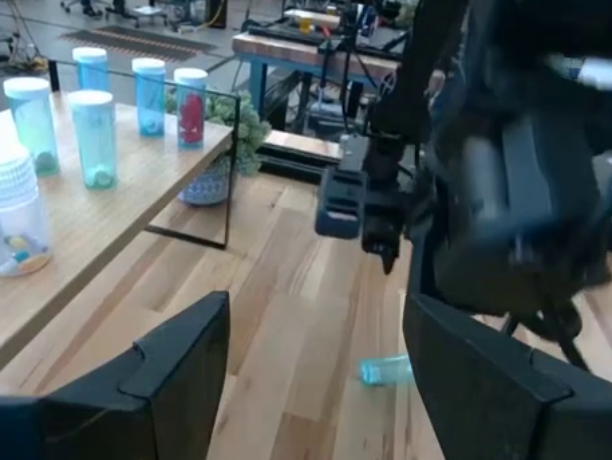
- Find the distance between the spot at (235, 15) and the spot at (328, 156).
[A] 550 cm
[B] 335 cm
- [A]
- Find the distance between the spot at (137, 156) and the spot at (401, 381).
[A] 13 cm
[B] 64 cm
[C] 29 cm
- [C]
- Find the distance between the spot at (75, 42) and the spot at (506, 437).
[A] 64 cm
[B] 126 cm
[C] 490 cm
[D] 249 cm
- [C]
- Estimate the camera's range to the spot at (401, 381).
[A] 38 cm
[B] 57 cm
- [A]
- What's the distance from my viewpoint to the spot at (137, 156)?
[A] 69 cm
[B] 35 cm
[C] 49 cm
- [B]
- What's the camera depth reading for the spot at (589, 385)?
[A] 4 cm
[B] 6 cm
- [B]
